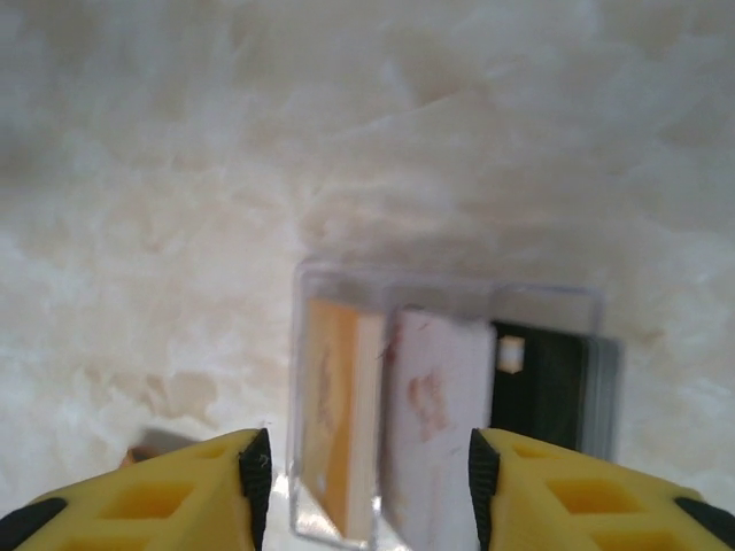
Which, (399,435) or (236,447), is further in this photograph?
(399,435)

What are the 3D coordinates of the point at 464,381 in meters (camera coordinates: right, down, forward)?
(0.031, 0.033, 0.146)

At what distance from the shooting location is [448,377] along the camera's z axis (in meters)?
0.149

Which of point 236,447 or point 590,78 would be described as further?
point 590,78

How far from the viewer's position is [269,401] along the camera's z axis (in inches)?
8.72

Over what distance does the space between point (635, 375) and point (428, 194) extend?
12.0cm

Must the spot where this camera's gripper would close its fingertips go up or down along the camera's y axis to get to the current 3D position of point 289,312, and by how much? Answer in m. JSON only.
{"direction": "up", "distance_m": 0.020}

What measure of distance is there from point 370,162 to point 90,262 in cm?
15.6

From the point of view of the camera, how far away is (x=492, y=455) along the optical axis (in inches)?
3.05

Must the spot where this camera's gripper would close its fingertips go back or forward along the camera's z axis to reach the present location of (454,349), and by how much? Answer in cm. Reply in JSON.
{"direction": "forward", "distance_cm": 5.5}

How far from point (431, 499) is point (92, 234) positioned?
0.688 feet

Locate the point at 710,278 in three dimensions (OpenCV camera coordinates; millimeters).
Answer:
(144, -1, 187)

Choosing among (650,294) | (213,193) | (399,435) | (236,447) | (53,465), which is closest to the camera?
(236,447)

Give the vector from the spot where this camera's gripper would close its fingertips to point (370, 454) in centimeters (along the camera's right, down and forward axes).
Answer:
(0.0, 2.7, 6.8)

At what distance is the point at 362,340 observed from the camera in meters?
0.159

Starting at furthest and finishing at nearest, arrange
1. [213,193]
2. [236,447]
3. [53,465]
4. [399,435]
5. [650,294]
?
[53,465] > [213,193] > [650,294] > [399,435] > [236,447]

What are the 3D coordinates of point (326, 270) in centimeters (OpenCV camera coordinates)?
(-1.9, -0.5, 21.5)

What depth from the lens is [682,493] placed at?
0.064 metres

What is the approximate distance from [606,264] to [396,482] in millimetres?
127

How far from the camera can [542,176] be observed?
0.197 meters

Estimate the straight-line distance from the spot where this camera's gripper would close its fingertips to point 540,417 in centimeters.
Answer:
7.2

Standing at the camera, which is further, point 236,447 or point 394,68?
point 394,68

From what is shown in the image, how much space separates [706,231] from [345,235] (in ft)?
0.508

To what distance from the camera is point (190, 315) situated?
0.227 m

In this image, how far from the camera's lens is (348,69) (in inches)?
8.26

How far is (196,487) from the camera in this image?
6.7 cm

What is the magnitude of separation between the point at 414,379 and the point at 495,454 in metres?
0.086
